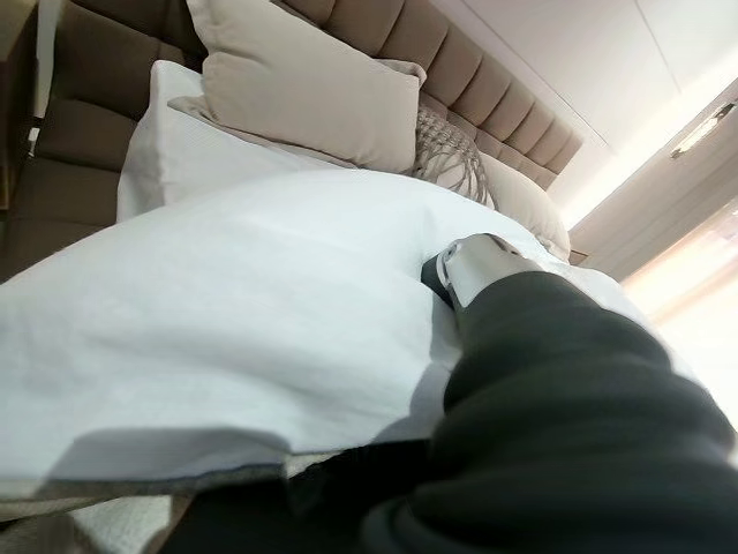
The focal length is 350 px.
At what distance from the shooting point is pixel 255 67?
0.767 m

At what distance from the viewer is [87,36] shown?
2.533 feet

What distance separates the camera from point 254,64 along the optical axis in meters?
0.767

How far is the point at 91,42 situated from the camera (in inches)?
30.67

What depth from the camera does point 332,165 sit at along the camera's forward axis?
88.9cm

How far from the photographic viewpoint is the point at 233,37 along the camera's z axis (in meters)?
0.772

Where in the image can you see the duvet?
(231,301)
